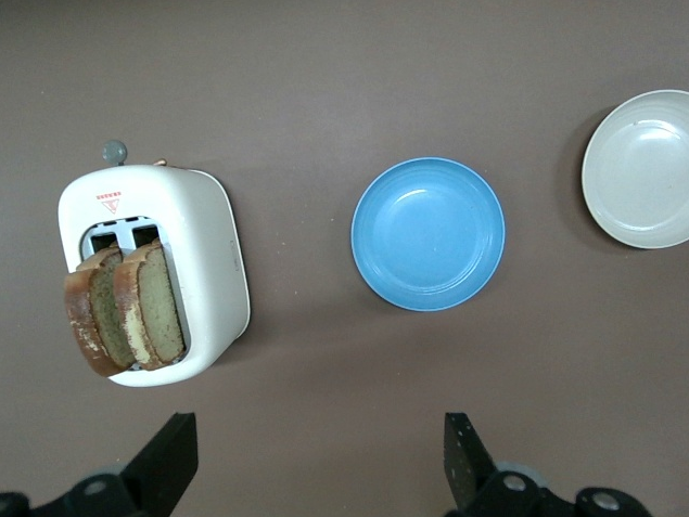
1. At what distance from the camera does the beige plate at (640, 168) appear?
About 54.4 cm.
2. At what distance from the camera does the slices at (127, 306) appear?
About 34.0 cm.
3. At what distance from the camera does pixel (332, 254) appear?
About 57.0 cm.
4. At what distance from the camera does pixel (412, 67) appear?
About 53.8 cm.
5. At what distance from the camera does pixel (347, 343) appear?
About 58.6 cm.
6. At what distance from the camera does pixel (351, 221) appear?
About 56.4 cm.
